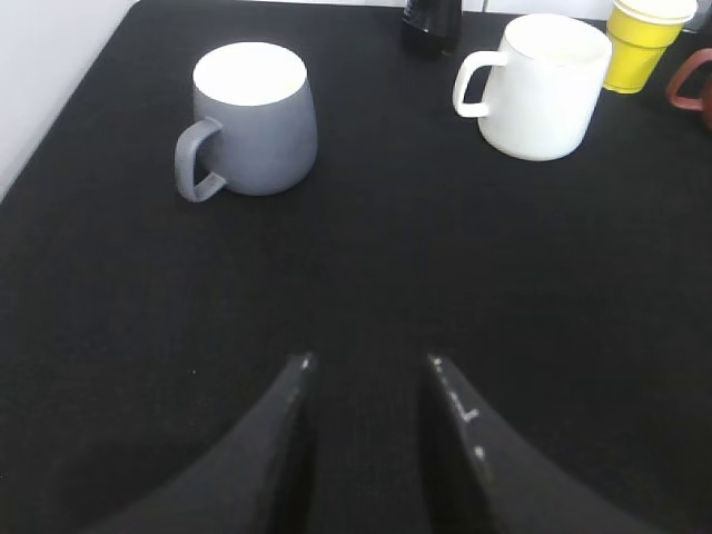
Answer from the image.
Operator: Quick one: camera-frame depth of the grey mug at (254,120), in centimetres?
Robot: roughly 36.3 centimeters
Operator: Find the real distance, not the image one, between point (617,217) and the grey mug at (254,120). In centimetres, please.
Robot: roughly 27.4 centimeters
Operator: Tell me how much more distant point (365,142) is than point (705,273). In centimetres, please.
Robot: roughly 8.2 centimeters
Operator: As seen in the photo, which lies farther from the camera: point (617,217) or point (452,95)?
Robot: point (452,95)
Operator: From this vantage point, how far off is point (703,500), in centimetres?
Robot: roughly 27.5 centimeters
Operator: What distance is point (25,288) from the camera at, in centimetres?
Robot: roughly 34.4 centimeters
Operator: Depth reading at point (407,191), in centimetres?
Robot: roughly 42.0 centimeters
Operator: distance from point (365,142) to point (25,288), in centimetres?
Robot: roughly 26.8 centimeters
